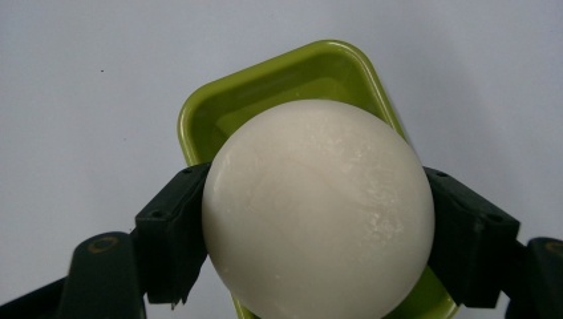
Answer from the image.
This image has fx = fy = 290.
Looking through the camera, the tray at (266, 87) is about 13.6 centimeters away.
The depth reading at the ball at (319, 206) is 7.0 centimeters.
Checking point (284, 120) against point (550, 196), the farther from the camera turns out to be point (550, 196).
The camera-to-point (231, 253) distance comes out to 7.4 centimeters.
